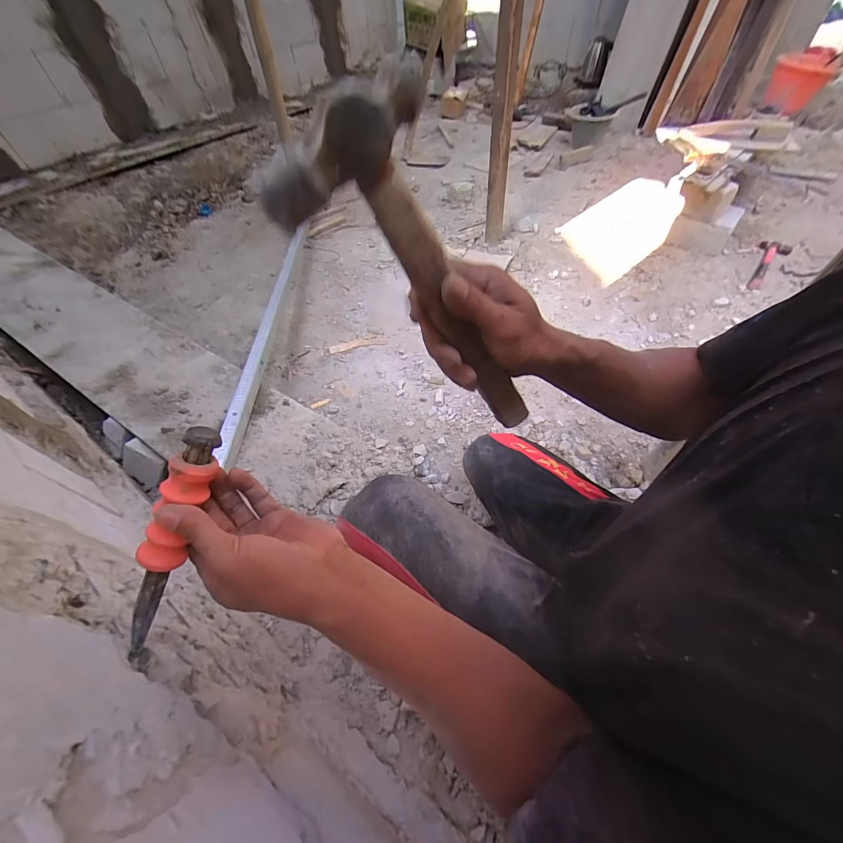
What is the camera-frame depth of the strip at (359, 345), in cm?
121.3
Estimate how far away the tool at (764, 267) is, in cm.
129.9
